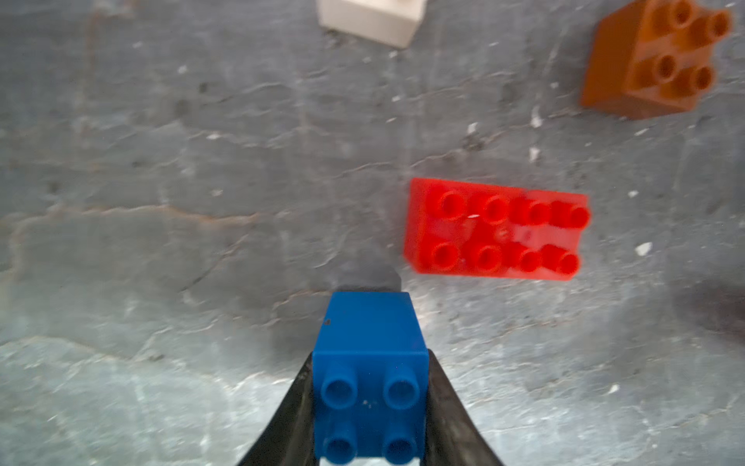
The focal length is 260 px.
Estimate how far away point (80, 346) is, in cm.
9.9
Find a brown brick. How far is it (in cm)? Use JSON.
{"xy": [660, 56], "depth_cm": 8.8}
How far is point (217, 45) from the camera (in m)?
0.089
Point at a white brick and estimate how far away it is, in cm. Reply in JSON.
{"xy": [371, 19], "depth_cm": 8.3}
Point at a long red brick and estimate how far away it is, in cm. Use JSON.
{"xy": [495, 230], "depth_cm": 9.4}
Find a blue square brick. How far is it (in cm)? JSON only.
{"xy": [369, 334], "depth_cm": 7.7}
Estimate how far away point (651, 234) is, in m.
0.126
